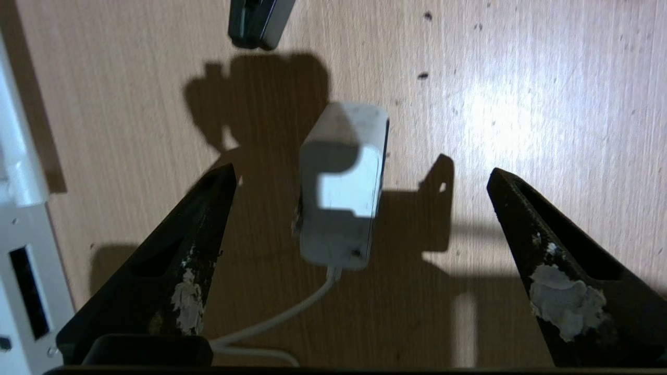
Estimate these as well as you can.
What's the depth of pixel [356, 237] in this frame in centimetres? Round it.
13 centimeters
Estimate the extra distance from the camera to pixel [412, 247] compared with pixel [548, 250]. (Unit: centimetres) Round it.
10 centimeters
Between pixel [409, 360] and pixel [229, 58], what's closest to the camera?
pixel [229, 58]
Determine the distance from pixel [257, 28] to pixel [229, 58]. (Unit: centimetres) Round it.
3 centimeters
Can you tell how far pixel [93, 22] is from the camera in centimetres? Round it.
17 centimeters
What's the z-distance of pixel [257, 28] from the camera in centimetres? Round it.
15 centimeters
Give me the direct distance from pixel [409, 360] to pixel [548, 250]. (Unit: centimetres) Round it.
14 centimeters
